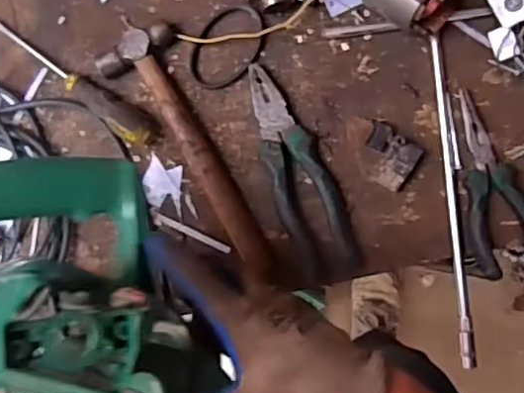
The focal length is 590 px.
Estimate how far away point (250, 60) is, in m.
0.521
